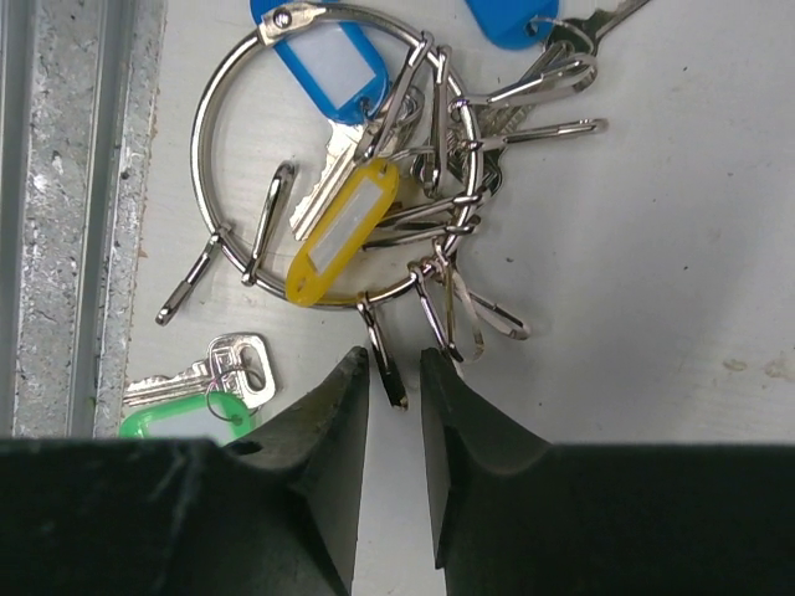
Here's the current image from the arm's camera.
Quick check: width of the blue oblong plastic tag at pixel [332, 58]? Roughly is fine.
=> 2cm
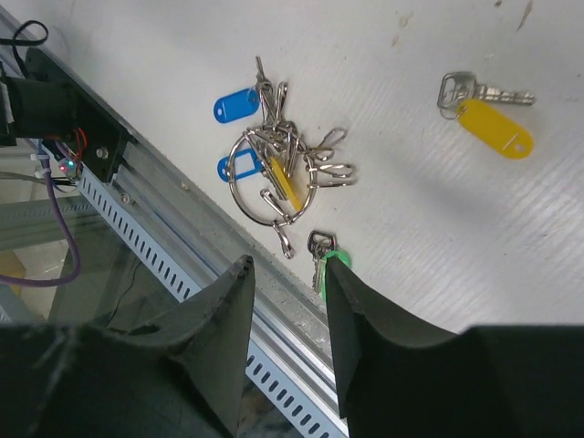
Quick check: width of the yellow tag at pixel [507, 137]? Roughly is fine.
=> 2cm
